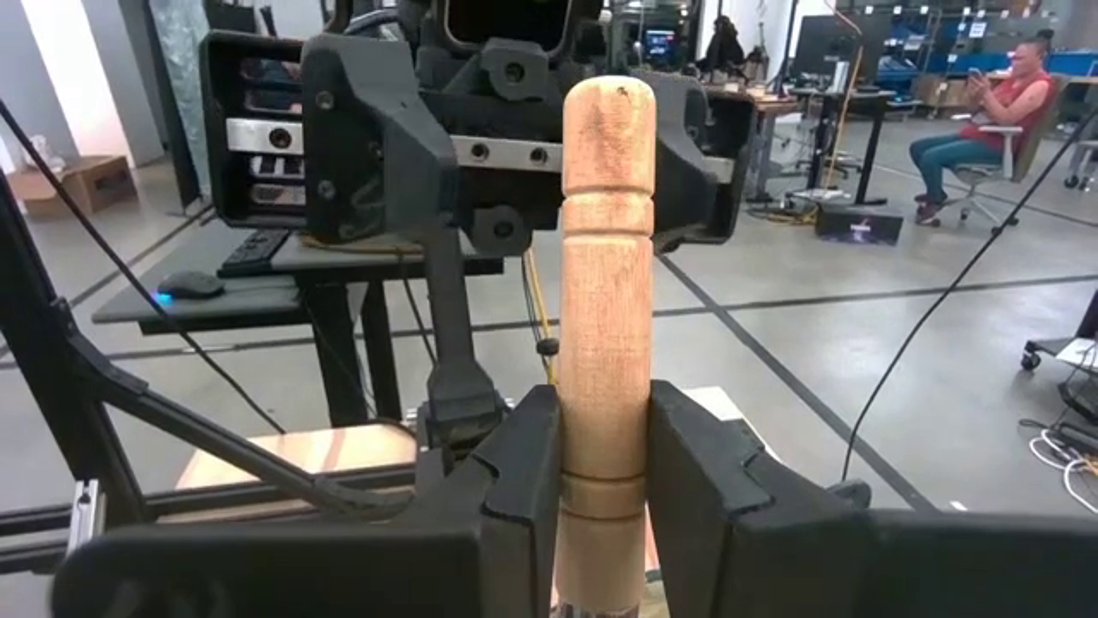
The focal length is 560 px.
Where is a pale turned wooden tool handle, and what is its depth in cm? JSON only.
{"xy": [611, 102], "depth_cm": 9.4}
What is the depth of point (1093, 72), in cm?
515.0
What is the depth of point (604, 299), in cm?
9.7
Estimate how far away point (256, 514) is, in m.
0.63
